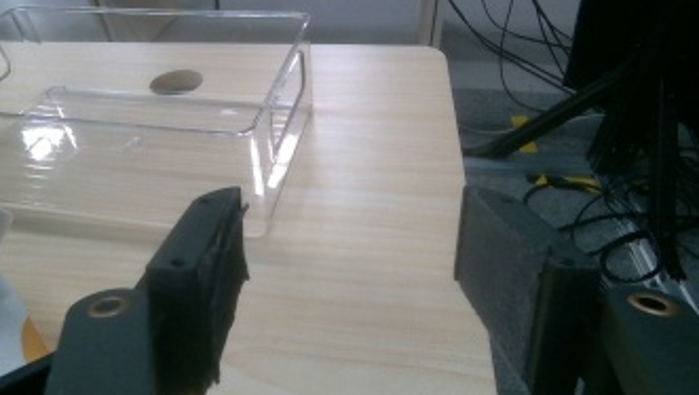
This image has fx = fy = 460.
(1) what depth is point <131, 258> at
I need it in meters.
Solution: 0.267 metres
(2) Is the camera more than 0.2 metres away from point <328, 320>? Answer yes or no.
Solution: yes
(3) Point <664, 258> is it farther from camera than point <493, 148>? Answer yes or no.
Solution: no
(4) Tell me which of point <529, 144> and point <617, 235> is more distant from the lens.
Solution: point <529, 144>
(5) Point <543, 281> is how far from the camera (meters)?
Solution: 0.073 metres
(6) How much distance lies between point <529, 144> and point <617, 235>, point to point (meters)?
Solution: 0.365 metres
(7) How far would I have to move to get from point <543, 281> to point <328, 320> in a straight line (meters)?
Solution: 0.181 metres
